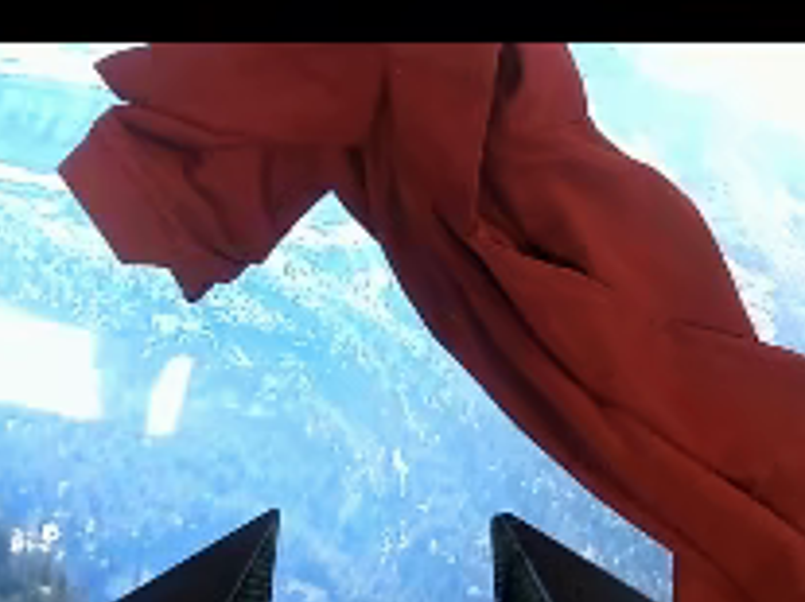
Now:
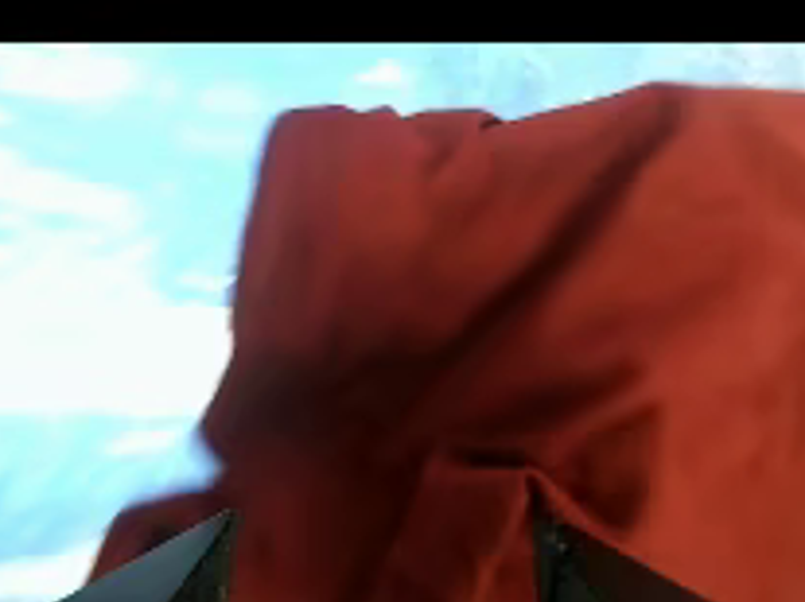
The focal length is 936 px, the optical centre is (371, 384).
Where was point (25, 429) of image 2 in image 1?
[59, 82]
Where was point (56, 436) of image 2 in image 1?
[74, 88]
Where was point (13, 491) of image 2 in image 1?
[53, 115]
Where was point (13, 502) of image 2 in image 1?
[54, 121]
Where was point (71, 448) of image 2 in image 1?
[82, 95]
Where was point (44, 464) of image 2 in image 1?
[69, 102]
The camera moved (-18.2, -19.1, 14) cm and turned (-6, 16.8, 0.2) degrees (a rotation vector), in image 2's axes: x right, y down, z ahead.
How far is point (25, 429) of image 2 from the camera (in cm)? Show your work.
In image 1: (59, 82)
Lens distortion: small
Without the rotation = (59, 82) rotated by (6, -16.8, -0.2) degrees = (-316, -91)
Parallax in y = -91 - 429 = -520 px
Pixels from centre = -91 - 384 = -475 px
Depth = (focal length * move down - pixels from centre * move ahead) / parallax = (936 * (-19.1) - (-475) * 14) / (-520) = (-17877.6 - (-6650)) / (-520) = -11227.6 / (-520) = 21.6 cm
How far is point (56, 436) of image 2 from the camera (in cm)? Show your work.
In image 1: (74, 88)
Lens distortion: small
Without the rotation = (74, 88) rotated by (6, -16.8, -0.2) degrees = (-295, -81)
Parallax in y = -81 - 436 = -517 px
Pixels from centre = -81 - 384 = -465 px
Depth = (focal length * move down - pixels from centre * move ahead) / parallax = (936 * (-19.1) - (-465) * 14) / (-517) = (-17877.6 - (-6510)) / (-517) = -11367.6 / (-517) = 22.0 cm
